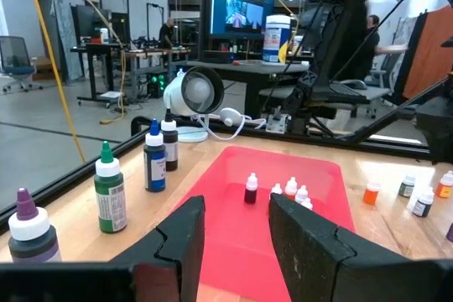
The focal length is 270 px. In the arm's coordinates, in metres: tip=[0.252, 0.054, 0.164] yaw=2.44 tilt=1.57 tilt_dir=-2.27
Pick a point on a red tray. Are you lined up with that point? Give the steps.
Red tray: pixel (227, 219)
Where the gripper would land if lowered straight down: below the image
Gap right in the image ~ 0.023 m
Gap up in the image ~ 0.237 m
Image right, in the arm's axes = (cos(yaw), sin(yaw)) = (cos(2.44), sin(2.44)) = (-0.764, 0.645)
Image up, in the arm's axes = (-sin(yaw), cos(yaw)) = (-0.645, -0.764)
Move = gap right * image right + gap up * image up = 0.023 * (-0.764, 0.645) + 0.237 * (-0.645, -0.764) = (-0.170, -0.166) m
Goal = tip + move = (0.252, 0.054) + (-0.170, -0.166) = (0.082, -0.112) m
Length of the move = sqrt((-0.170)**2 + (-0.166)**2) = 0.238 m
Lined up (within 0.02 m)? 0.238 >= 0.02, so no
